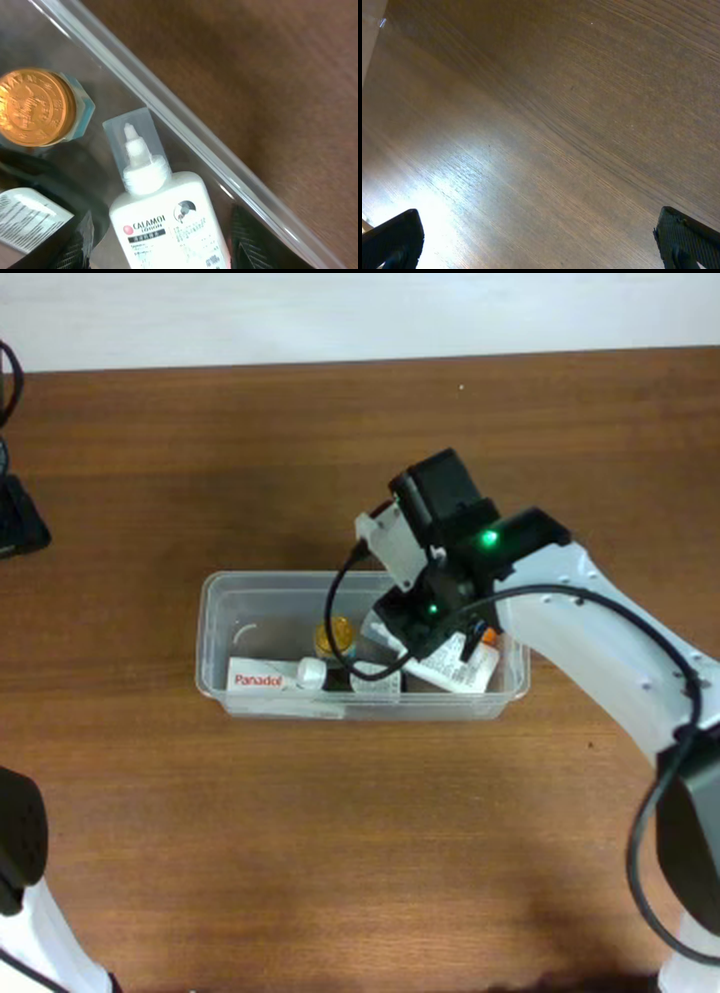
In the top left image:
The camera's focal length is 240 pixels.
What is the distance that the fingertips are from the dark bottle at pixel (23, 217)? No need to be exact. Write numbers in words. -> seven centimetres
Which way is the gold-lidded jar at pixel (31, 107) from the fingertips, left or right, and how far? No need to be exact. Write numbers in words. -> left six centimetres
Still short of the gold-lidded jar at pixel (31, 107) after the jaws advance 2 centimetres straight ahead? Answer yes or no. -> yes
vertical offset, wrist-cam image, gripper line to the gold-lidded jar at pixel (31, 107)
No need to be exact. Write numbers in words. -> up three centimetres
